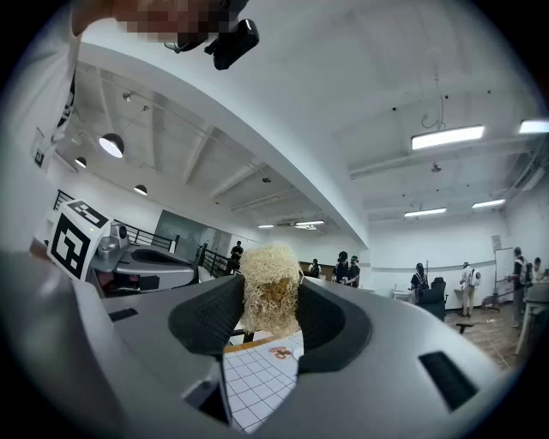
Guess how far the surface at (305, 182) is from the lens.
roughly 133.8 centimetres
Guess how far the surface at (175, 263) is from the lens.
roughly 15.1 centimetres
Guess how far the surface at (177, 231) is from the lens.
roughly 569.4 centimetres
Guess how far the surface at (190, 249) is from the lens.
roughly 609.4 centimetres
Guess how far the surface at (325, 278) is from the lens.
roughly 489.3 centimetres
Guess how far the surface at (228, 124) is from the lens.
roughly 85.3 centimetres
